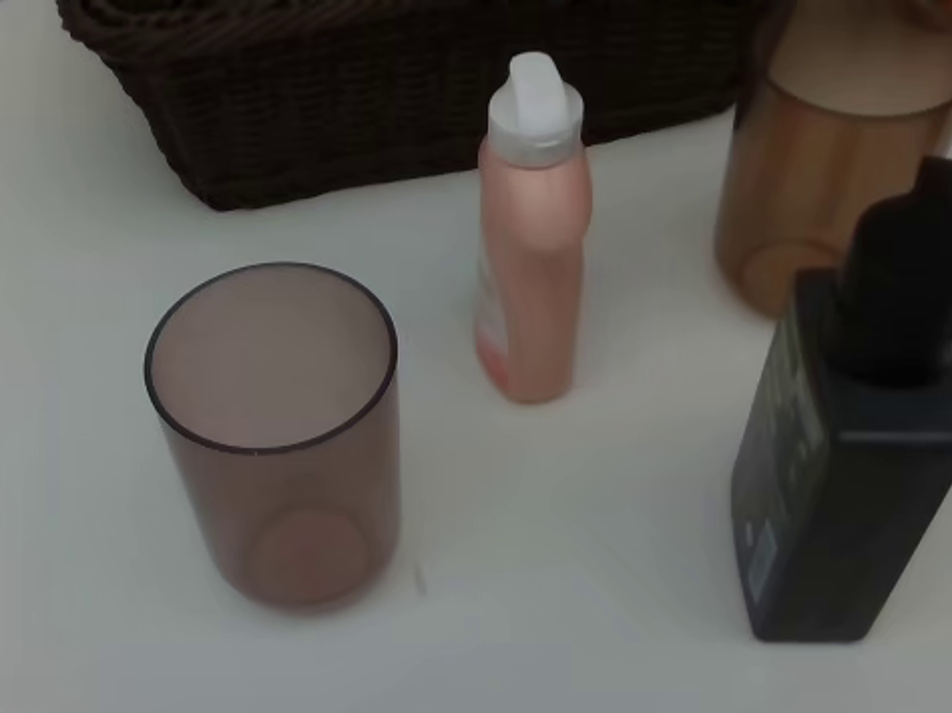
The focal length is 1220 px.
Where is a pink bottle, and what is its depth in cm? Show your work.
Location: (531, 244)
Edge pixels: (481, 226), (587, 229)
Size in the image = sqrt((587 - 481)^2 + (229 - 226)^2) = 106 px
Actual size ≈ 3.3 cm
Depth = focal length * actual size / size in the image = 1220 * 3.3 / 106 = 38.0 cm
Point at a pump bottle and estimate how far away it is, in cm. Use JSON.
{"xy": [850, 470], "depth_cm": 31.0}
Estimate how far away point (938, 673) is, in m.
0.387
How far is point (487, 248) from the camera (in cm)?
40.5
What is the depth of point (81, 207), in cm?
52.9
